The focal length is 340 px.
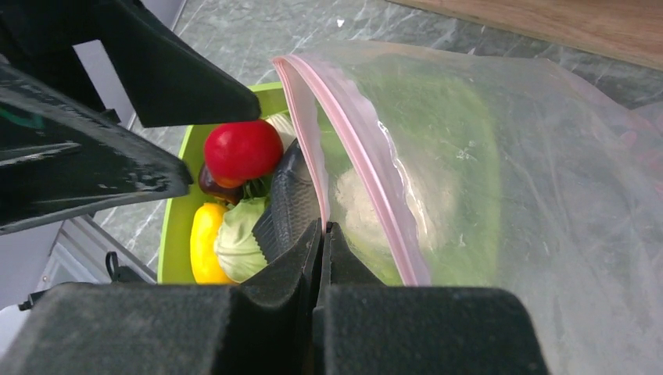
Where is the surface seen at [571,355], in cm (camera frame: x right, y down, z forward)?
(19.0, 13.8, 27.3)

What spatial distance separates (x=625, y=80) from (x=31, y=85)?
1.363 feet

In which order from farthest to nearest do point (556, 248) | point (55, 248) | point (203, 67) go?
1. point (55, 248)
2. point (556, 248)
3. point (203, 67)

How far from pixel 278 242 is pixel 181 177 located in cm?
22.1

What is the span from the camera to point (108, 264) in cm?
51.9

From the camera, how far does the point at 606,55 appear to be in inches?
12.24

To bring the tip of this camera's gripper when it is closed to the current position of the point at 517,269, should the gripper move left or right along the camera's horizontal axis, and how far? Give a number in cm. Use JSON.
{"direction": "right", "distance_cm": 15.9}

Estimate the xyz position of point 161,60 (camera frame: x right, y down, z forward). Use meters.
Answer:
(-0.091, -0.065, 0.175)

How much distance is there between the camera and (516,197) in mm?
304

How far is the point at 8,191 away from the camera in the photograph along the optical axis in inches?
4.90

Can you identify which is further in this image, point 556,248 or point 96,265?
point 96,265

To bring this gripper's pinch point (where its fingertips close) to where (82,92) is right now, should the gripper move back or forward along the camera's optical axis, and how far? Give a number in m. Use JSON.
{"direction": "forward", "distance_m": 0.031}

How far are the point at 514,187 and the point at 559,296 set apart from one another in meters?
0.098

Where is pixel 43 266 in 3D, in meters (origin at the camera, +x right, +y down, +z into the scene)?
(-0.548, 0.149, 0.624)

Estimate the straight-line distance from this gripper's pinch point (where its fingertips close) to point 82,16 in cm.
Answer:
16.0

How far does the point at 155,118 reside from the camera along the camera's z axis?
0.194 meters

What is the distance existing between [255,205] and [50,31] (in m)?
0.231

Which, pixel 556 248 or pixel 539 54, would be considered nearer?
pixel 556 248

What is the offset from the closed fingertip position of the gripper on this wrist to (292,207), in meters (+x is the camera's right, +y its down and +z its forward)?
(-0.038, 0.002, 0.178)

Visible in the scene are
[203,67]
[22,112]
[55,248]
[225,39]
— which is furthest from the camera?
[55,248]

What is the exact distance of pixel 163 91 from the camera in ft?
0.603

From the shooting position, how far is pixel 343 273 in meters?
0.087

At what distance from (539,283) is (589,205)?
8.4 centimetres

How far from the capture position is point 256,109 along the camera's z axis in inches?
7.24

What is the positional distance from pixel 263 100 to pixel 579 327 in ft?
1.242

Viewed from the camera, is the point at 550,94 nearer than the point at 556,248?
No

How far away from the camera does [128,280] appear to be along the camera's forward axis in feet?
1.662
